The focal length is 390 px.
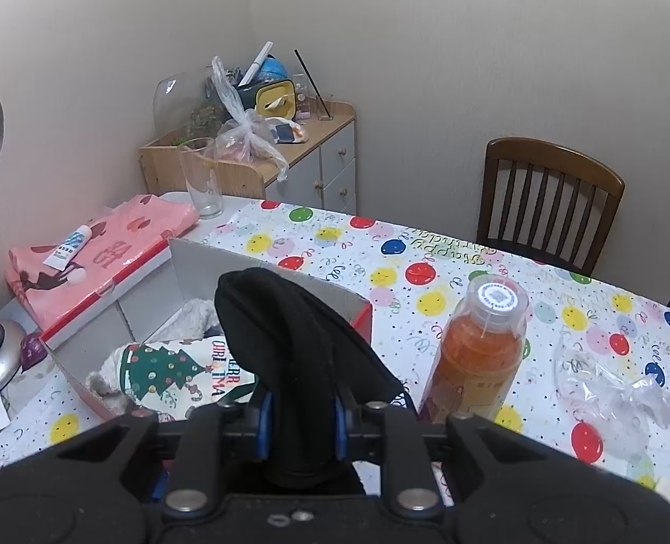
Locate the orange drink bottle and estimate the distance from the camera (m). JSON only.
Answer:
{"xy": [476, 353], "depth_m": 0.246}

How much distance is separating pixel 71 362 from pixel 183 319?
5.54 inches

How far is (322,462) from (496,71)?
1.15 m

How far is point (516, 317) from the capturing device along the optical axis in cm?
23.2

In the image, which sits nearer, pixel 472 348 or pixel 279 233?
pixel 472 348

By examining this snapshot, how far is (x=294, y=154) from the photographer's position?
0.89 m

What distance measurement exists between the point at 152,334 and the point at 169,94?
0.58 meters

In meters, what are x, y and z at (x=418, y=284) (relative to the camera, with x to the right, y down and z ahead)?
(0.115, 0.016, 0.534)

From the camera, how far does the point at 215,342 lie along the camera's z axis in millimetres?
359

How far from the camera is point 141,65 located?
754mm

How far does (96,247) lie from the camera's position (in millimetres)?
632

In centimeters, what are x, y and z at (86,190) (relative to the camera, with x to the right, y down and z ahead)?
(-52.6, -18.4, 70.8)

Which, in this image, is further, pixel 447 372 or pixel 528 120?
pixel 528 120

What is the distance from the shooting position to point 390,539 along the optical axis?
0.05 meters

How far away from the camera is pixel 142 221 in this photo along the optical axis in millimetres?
670

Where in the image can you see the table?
(497, 274)

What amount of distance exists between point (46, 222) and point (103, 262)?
210mm

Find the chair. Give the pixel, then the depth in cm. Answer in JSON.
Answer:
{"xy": [556, 155], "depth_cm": 97.8}

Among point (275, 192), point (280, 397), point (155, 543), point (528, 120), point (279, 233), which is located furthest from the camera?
point (528, 120)

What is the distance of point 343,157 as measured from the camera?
1.15m
